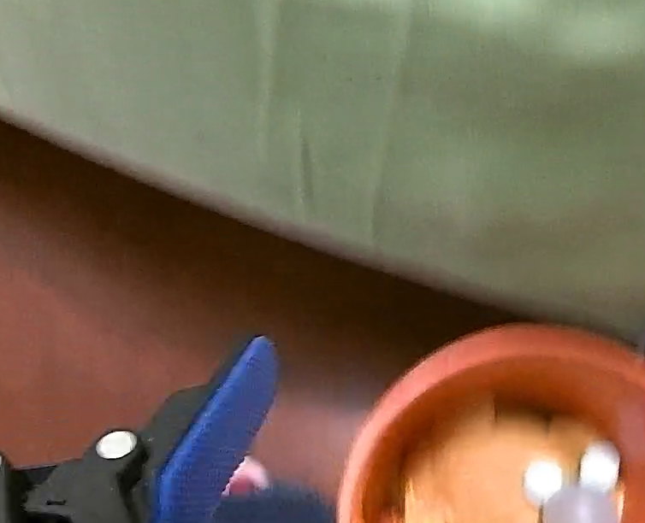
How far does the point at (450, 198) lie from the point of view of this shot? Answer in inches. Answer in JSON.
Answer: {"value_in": 10.5}
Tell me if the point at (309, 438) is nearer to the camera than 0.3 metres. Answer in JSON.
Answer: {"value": false}
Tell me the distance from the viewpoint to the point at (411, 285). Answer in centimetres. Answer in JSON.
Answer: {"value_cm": 60.8}
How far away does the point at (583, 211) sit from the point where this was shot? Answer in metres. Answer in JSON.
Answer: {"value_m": 0.228}
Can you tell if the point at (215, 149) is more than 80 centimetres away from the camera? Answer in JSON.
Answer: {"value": false}
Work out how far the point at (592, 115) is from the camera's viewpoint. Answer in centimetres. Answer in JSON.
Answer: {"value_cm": 18.0}
